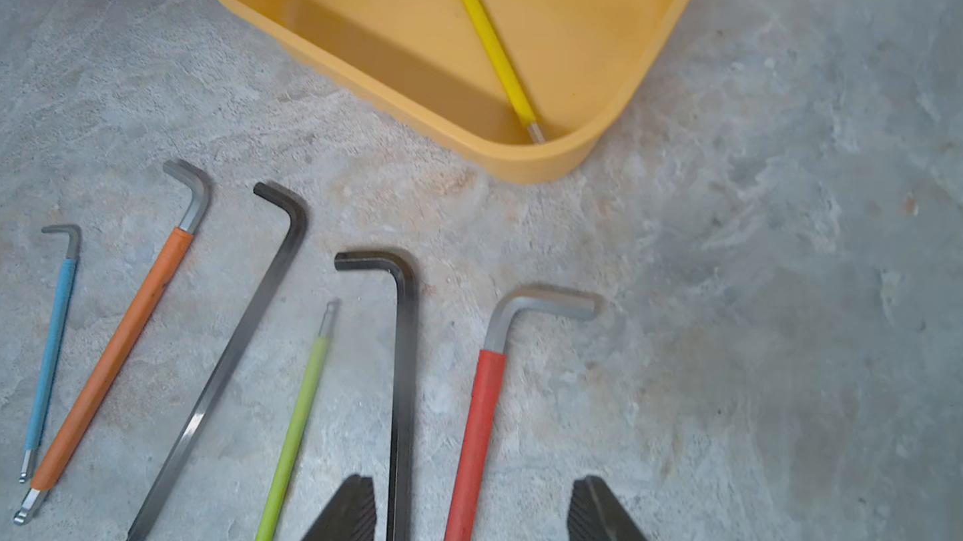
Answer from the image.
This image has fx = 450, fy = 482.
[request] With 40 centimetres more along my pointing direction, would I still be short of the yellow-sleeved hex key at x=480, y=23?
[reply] No.
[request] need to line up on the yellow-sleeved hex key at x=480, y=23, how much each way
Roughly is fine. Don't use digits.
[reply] Right zero centimetres, up seven centimetres.
